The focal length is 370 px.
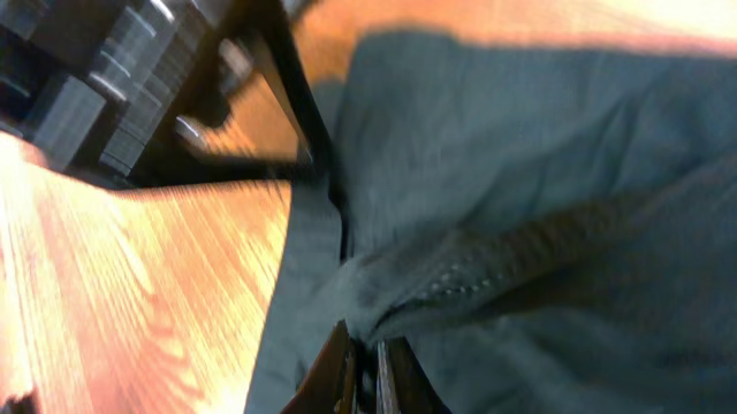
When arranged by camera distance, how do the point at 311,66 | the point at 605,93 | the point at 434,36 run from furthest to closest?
the point at 311,66 > the point at 434,36 > the point at 605,93

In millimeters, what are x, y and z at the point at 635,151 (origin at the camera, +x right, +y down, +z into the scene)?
(129, -26, 177)

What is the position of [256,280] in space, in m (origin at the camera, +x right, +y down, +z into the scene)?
(-0.082, 0.056, 0.281)

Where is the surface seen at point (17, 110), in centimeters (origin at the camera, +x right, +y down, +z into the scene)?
(-8.0, -2.2, 8.5)

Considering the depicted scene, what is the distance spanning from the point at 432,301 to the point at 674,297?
0.342 feet

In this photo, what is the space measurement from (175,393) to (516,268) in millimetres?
278

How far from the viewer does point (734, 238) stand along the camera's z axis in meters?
0.15

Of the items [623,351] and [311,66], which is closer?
[623,351]

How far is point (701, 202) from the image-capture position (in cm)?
15.7

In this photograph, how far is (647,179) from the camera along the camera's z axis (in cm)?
17.1

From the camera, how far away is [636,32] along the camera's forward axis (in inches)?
7.81

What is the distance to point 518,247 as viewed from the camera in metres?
0.19

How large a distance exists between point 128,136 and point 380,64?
0.693 feet

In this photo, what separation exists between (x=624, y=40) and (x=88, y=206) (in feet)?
1.68

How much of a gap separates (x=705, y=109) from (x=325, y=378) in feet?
0.68

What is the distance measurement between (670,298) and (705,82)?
102 mm

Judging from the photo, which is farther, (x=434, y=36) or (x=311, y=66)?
(x=311, y=66)

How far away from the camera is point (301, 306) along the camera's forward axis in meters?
0.25

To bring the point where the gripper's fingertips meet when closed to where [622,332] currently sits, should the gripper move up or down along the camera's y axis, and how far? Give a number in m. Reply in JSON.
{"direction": "down", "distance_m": 0.021}

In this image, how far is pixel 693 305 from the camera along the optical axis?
15.3cm

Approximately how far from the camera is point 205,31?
0.09 m

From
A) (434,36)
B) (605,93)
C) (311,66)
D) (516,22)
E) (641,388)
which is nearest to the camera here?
(641,388)

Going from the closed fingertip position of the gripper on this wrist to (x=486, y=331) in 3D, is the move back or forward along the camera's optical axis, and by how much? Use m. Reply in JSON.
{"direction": "forward", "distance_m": 0.090}

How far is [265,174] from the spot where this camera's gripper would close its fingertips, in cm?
6.3

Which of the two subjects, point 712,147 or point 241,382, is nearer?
point 712,147

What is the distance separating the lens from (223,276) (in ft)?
0.97

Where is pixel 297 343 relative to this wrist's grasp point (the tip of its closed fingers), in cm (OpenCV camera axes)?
(-4.3, 5.4, 14.6)
